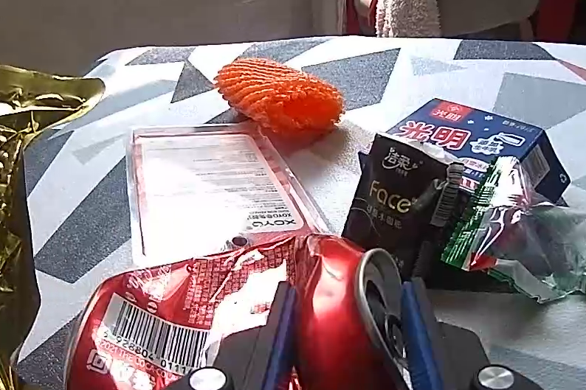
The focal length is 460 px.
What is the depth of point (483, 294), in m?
0.217
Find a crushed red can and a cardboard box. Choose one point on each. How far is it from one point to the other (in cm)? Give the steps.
Crushed red can: at (154, 324), depth: about 12.4 cm
Cardboard box: at (474, 135), depth: about 25.9 cm
Gap across the image: about 15.0 cm
Depth gap = 25.9 - 12.4 = 13.5 cm
Straight-line distance = sqrt(gap across the image^2 + depth gap^2) = sqrt(15.0^2 + 13.5^2) = 20.2 cm
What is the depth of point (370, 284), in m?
0.117
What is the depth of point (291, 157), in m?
0.340
